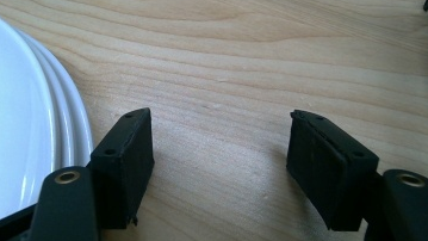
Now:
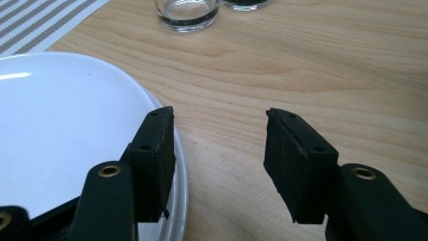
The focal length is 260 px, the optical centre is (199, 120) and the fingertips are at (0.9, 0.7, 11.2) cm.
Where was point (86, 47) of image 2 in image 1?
out of view
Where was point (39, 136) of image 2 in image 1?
out of view
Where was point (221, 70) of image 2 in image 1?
[153, 17]
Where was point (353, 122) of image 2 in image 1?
[318, 77]
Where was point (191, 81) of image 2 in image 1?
[113, 33]
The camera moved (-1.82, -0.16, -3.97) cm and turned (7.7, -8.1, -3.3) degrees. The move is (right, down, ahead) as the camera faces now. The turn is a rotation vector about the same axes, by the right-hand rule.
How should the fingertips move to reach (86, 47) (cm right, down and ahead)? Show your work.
Same point in image 1: out of view, so can't triangulate
Depth ≈ 23.1 cm
Right of the camera = (x - centre x) × depth / focal length = (86 - 199) × 23.1 / 260 = -10.0 cm
Down from the camera = (y - centre y) × depth / focal length = (47 - 120) × 23.1 / 260 = -6.5 cm
Offset = (right, down, depth) - fingertips = (-10.0, -6.5, 23.1) - (0.9, 0.7, 11.2) = (-10.9, -7.2, 11.9) cm
Between the fingers? no
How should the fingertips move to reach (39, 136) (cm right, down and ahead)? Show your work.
Same point in image 1: out of view, so can't triangulate
Depth ≈ 16.9 cm
Right of the camera = (x - centre x) × depth / focal length = (39 - 199) × 16.9 / 260 = -10.4 cm
Down from the camera = (y - centre y) × depth / focal length = (136 - 120) × 16.9 / 260 = 1.0 cm
Offset = (right, down, depth) - fingertips = (-10.4, 1.0, 16.9) - (0.9, 0.7, 11.2) = (-11.3, 0.3, 5.7) cm
Between the fingers? no
